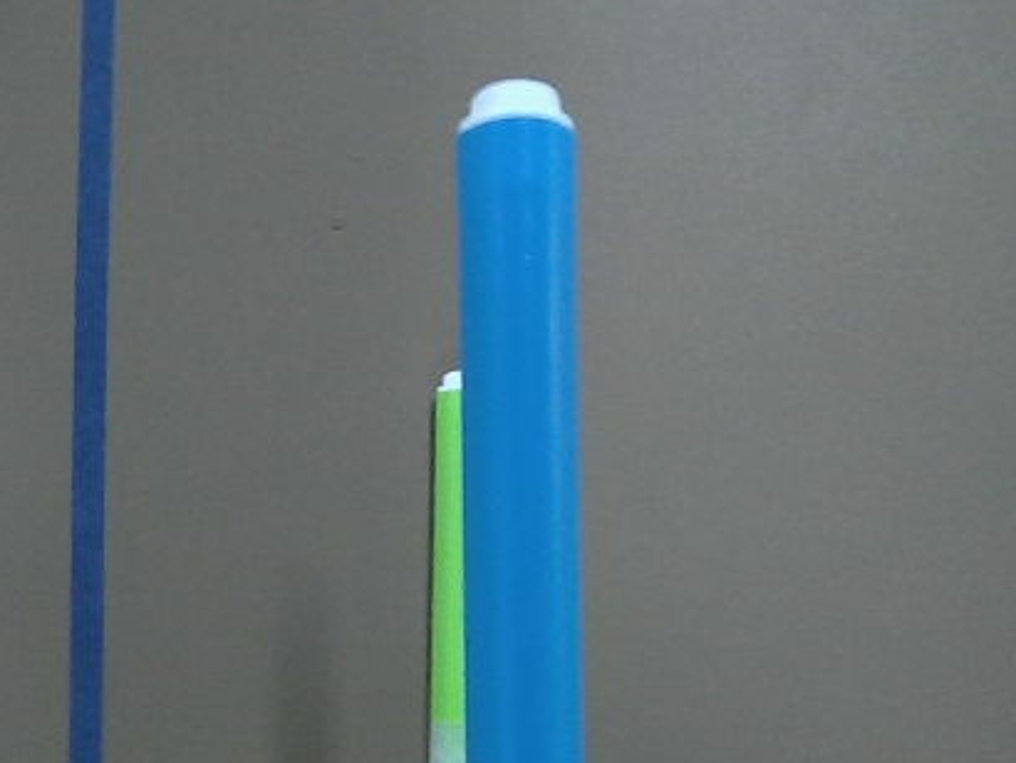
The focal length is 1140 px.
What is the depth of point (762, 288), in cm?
33.2
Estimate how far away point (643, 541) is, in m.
0.328
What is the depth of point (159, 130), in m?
0.349
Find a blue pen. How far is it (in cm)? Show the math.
Location: (516, 135)
Opposite edges: (465, 553), (577, 552)
Size in the image = √((577 - 465)² + (553 - 552)²) = 112 px
Real size ≈ 1.3 cm
Distance from the camera = focal length · real size / size in the image = 1140 · 1.3 / 112 = 13.2 cm
